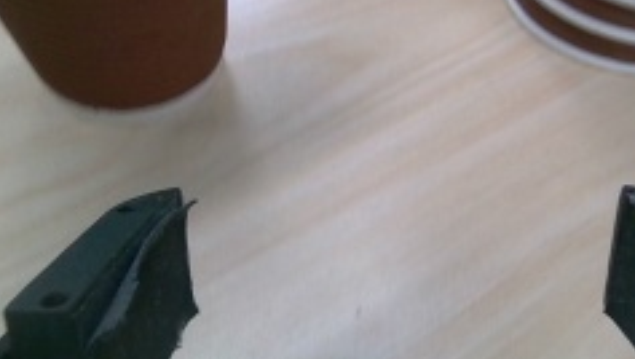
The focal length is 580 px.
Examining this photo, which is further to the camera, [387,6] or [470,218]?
[387,6]

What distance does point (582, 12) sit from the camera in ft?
0.68

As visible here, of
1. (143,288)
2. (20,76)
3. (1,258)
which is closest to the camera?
(143,288)

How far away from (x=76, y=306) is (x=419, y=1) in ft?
0.67

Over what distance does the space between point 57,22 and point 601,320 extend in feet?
0.56

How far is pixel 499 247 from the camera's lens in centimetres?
17.1

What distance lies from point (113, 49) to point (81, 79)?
0.02 m

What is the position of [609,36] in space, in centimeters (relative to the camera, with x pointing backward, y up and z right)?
(-20.6, 5.2, 10.6)

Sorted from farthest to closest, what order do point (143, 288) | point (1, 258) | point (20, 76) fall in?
point (20, 76)
point (1, 258)
point (143, 288)

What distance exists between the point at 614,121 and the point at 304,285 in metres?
0.13

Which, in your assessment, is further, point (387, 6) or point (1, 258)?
point (387, 6)

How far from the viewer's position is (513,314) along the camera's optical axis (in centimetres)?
15.9

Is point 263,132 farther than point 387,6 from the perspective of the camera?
No

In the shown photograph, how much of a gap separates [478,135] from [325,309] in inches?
3.25

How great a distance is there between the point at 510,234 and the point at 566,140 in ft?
0.15

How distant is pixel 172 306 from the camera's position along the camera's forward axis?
0.09m

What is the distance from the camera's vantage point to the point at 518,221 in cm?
17.7

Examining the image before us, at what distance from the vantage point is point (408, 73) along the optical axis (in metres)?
0.21

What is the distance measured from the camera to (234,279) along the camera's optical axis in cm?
16.2

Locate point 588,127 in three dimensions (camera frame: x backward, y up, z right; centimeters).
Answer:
(-20.1, 1.8, 9.6)

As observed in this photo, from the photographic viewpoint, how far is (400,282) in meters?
0.16

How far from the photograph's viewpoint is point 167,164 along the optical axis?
0.18 meters

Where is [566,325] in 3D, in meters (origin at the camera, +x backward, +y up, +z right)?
(-0.157, -0.040, 0.069)
